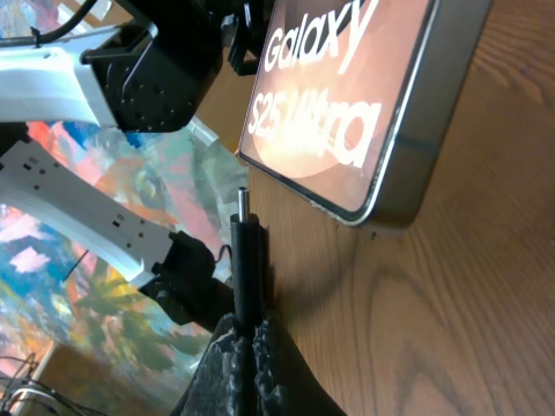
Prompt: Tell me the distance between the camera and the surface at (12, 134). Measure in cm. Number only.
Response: 33.9

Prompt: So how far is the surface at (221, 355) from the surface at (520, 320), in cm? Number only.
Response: 28.1

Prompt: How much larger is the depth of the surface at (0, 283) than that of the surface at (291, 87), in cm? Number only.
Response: 115.6

